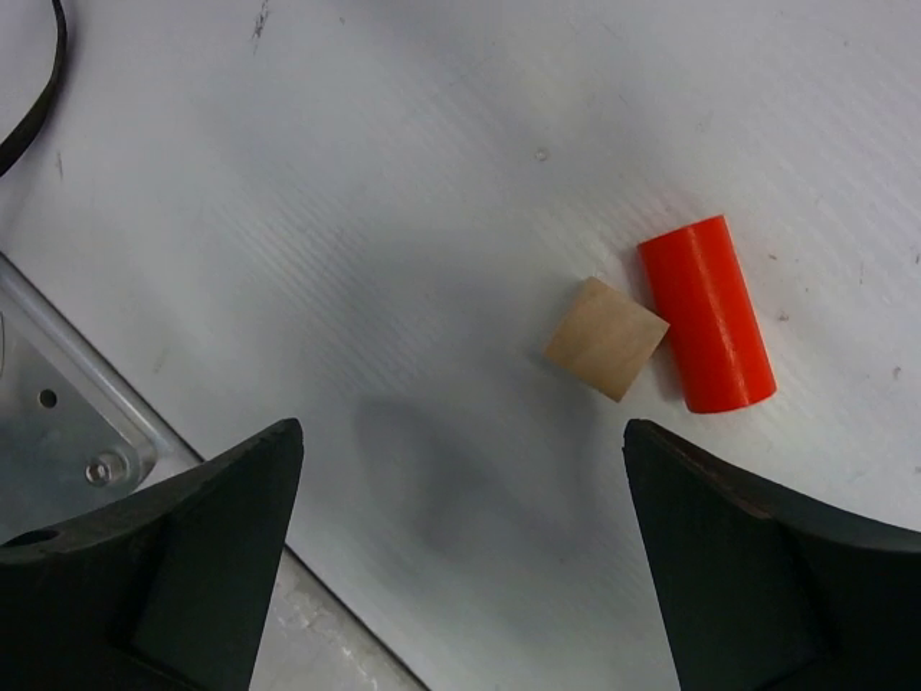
In a list sorted by increasing x-coordinate, would an object exactly at the image centre come before or after the red-orange cylinder block at (707,333)?
Answer:
Before.
Placing a thin print of this photo face down on a lightbox and looking down through the paper, which side would the metal base plate at (58,418) appear on: right or left?
Answer:
Right.
